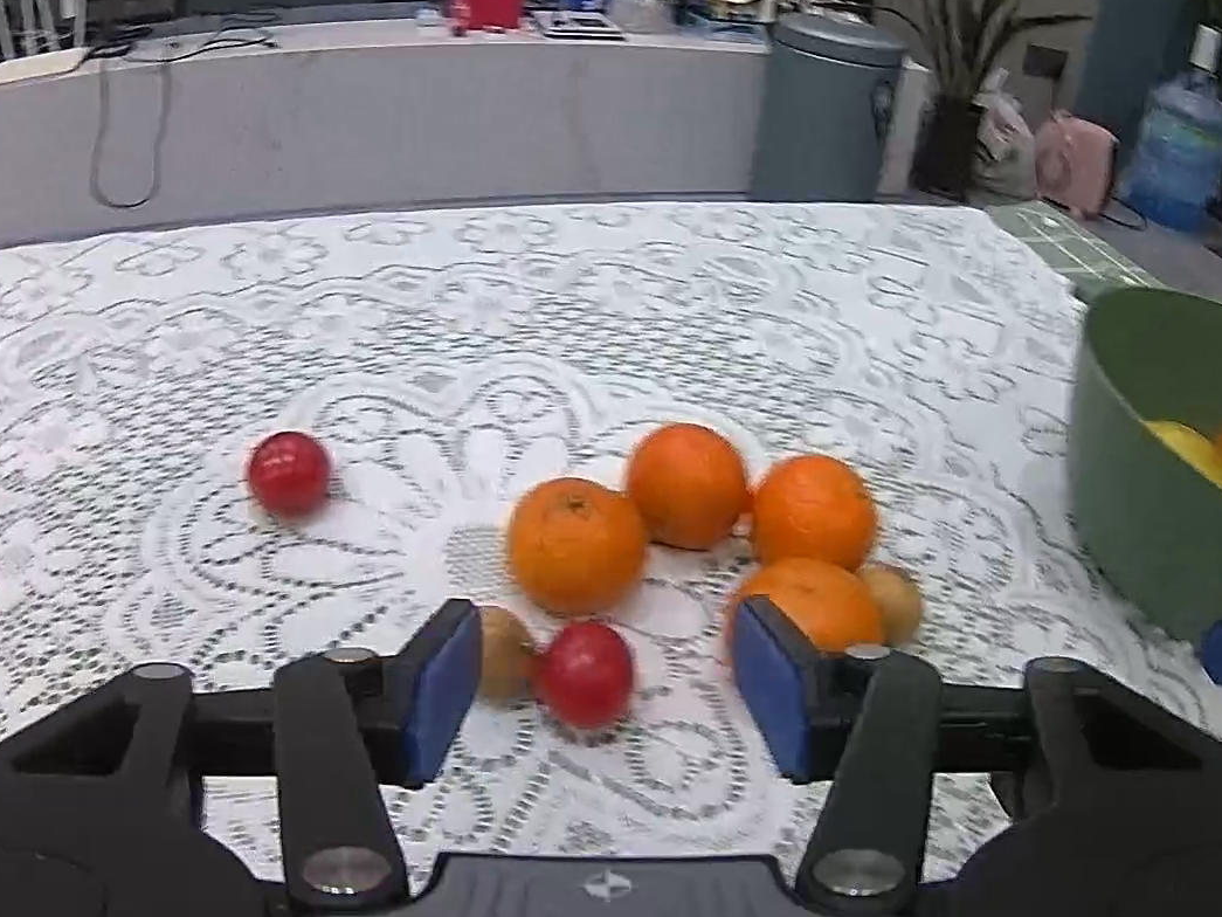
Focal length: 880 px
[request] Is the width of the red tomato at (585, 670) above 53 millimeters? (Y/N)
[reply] N
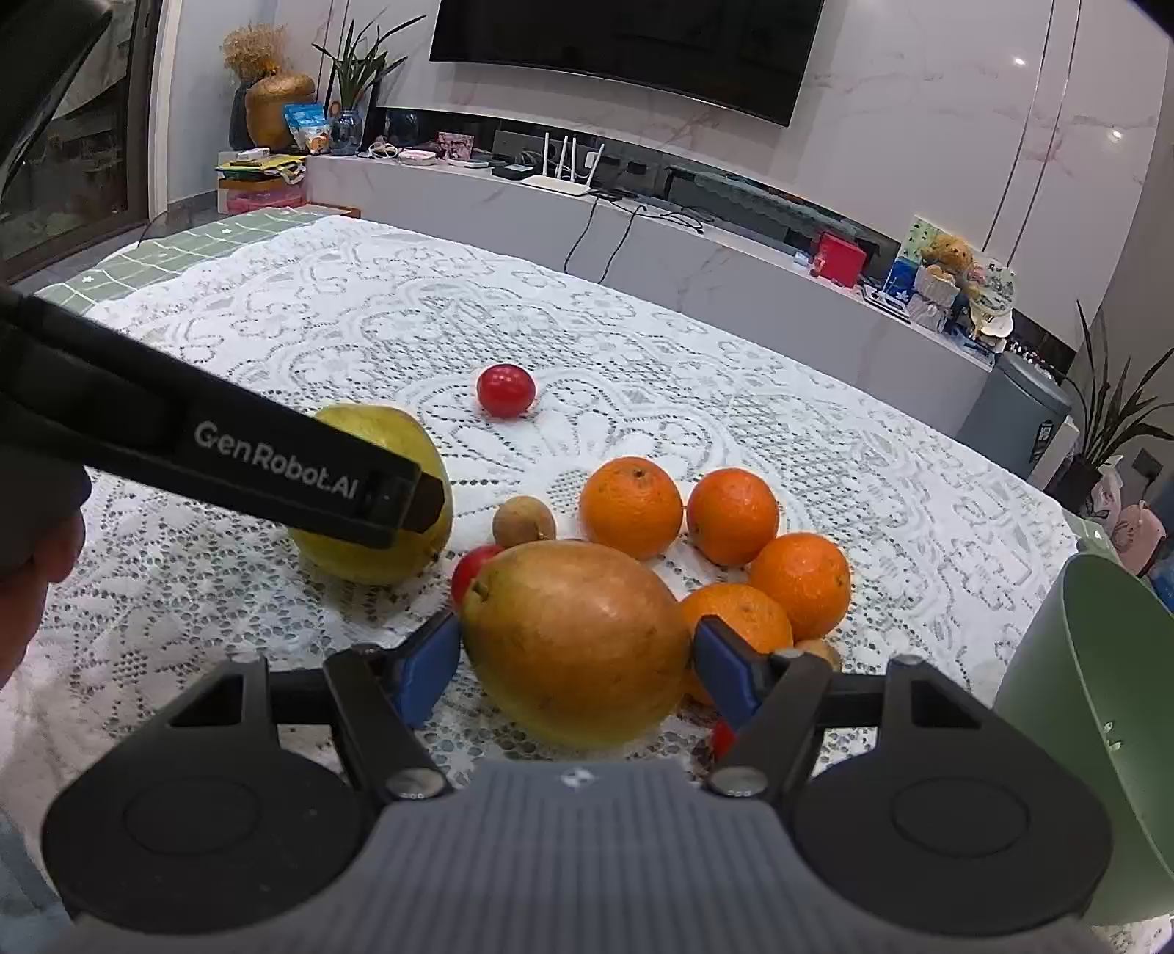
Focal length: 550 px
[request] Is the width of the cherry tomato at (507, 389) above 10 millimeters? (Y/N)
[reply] Y
